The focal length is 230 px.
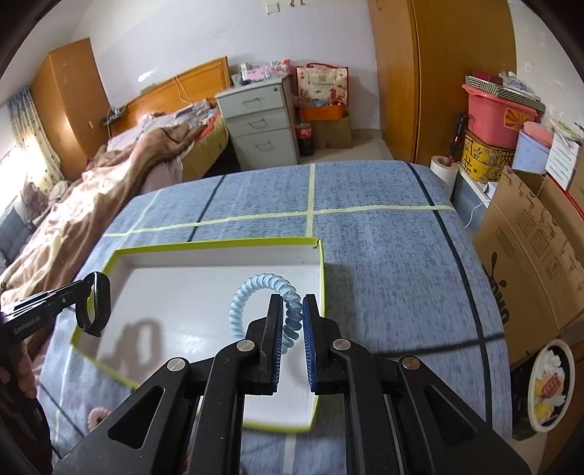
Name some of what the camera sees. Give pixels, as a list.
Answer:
- light blue spiral hair tie (255, 292)
- pink hair tie (97, 415)
- wristband (97, 305)

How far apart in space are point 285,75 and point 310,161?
61.0cm

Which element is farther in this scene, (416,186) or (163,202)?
(163,202)

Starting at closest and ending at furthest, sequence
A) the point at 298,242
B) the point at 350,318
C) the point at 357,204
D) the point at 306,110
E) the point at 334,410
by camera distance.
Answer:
the point at 334,410 → the point at 350,318 → the point at 298,242 → the point at 357,204 → the point at 306,110

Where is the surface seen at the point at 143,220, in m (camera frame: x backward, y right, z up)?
(-0.340, -0.263, 0.045)

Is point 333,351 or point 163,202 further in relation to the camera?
point 163,202

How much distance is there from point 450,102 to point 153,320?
1107mm

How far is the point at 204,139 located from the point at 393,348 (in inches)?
48.51

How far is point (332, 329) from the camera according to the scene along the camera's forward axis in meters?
0.09

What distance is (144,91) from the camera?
51.33 inches

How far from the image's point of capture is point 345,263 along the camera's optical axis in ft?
0.68

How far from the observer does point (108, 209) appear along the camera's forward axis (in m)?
0.57

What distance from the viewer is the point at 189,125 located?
3.750 ft

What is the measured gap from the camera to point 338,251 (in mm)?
219

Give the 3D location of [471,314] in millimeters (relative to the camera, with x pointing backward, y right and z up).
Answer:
(-141, 157, -60)

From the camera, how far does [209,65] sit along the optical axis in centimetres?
116.5

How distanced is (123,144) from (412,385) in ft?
6.86

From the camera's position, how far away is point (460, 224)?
0.687 ft
